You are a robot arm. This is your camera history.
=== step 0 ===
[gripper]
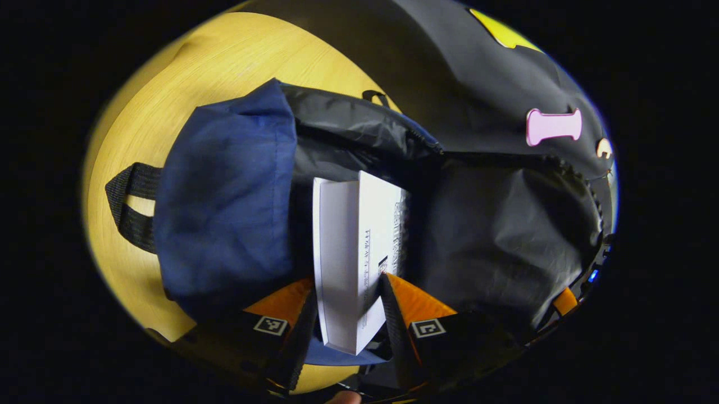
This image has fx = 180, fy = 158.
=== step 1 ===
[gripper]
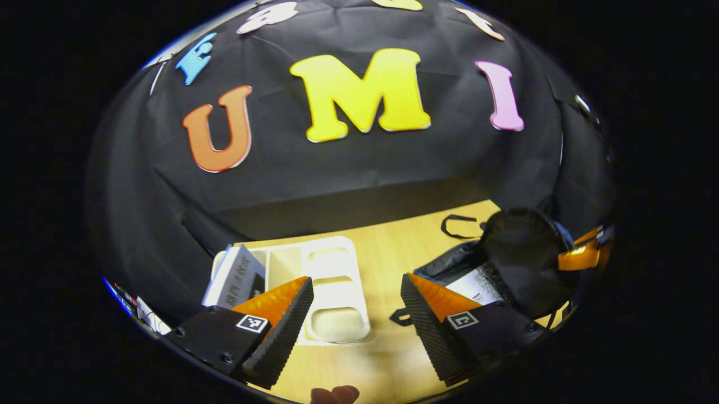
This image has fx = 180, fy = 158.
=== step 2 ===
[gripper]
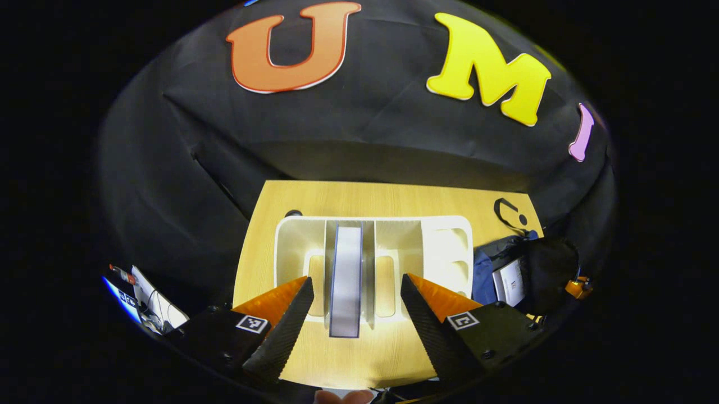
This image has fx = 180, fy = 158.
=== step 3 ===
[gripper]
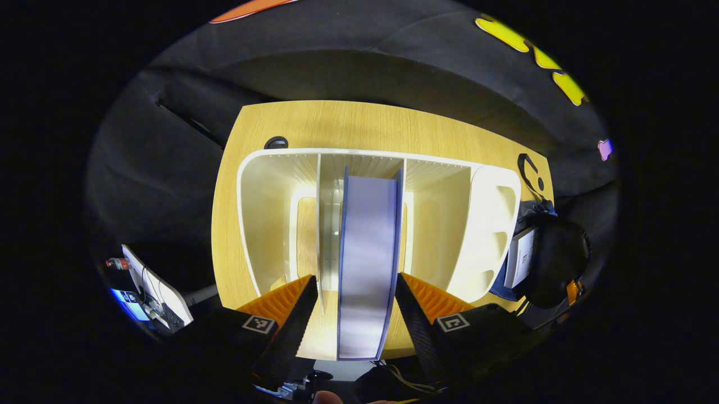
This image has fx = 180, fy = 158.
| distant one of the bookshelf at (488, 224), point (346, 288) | The bookshelf at (488, 224) |
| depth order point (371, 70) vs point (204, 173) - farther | Point (204, 173) |
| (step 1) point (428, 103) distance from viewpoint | 41 cm |
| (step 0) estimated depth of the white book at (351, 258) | 10 cm |
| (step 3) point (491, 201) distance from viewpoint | 19 cm |
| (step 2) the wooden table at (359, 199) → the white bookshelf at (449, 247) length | 31 cm |
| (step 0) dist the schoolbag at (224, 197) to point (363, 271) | 10 cm |
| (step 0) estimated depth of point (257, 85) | 12 cm |
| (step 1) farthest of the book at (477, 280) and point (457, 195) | Point (457, 195) |
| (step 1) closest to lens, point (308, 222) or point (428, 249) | Point (428, 249) |
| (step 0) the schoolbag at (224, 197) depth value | 9 cm |
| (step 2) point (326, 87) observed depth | 30 cm |
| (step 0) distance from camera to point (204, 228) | 8 cm |
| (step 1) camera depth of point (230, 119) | 37 cm |
